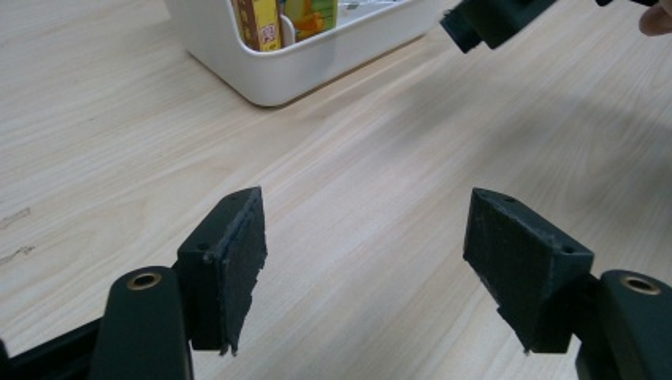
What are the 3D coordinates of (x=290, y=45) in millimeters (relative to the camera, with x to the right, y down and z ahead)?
(-29, -93, 221)

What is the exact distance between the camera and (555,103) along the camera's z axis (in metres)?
0.288

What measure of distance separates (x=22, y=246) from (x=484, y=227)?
0.224 metres

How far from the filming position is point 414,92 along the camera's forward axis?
0.935 feet

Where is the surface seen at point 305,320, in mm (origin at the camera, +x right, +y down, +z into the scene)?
(-15, 63, 167)

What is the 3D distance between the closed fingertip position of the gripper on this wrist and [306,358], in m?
0.085

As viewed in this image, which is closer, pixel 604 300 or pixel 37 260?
pixel 604 300

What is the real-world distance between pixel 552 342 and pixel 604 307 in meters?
0.016

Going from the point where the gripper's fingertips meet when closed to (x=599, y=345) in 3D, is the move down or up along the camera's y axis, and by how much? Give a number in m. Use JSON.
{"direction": "down", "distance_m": 0.022}

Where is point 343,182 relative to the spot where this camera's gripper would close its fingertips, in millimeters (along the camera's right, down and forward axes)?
(-5, -12, 108)

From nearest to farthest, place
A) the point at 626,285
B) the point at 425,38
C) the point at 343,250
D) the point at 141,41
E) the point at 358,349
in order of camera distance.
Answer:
1. the point at 626,285
2. the point at 358,349
3. the point at 343,250
4. the point at 141,41
5. the point at 425,38

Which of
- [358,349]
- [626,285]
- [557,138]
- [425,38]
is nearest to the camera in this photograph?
[626,285]

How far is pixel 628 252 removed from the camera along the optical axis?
202mm

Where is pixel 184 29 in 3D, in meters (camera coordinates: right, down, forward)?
(-0.117, -0.125, 0.265)

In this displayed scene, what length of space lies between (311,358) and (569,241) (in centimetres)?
12.3

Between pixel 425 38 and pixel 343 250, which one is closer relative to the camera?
pixel 343 250

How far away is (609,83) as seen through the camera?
1.024 ft

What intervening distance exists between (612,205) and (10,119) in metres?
0.412

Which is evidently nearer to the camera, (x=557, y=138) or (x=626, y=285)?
(x=626, y=285)

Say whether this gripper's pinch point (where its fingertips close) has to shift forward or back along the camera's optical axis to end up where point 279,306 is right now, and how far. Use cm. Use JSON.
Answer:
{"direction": "forward", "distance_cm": 5.7}

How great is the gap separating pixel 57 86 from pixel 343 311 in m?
0.275

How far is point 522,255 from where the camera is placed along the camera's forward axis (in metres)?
0.078

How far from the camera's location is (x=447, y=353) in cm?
16.1

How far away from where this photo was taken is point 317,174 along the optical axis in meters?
0.223

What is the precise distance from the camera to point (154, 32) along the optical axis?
1.045 feet

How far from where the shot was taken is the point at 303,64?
23.8 centimetres

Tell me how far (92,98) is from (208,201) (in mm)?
140
